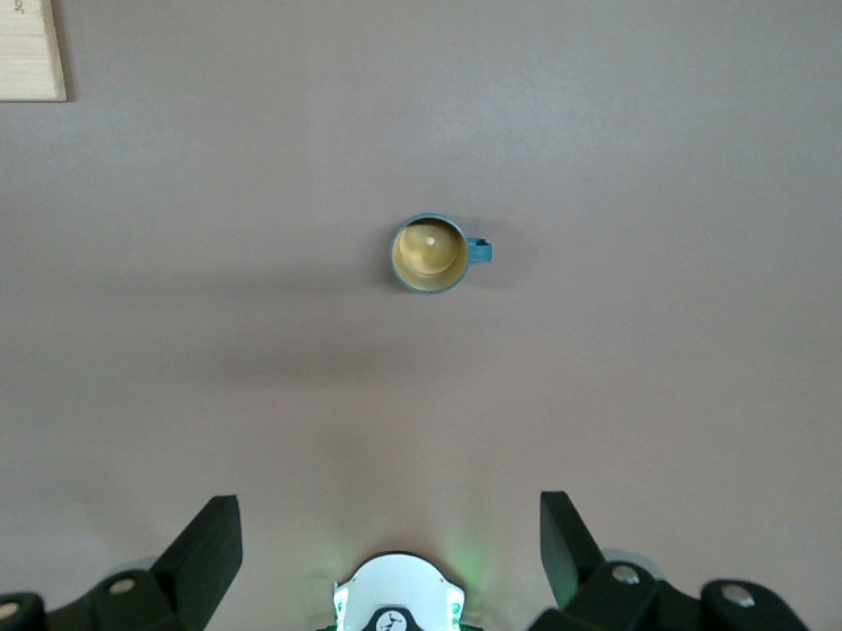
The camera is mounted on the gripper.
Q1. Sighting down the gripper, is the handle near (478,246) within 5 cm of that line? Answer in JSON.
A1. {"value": false}

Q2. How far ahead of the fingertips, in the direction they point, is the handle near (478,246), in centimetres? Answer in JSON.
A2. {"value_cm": 42.8}

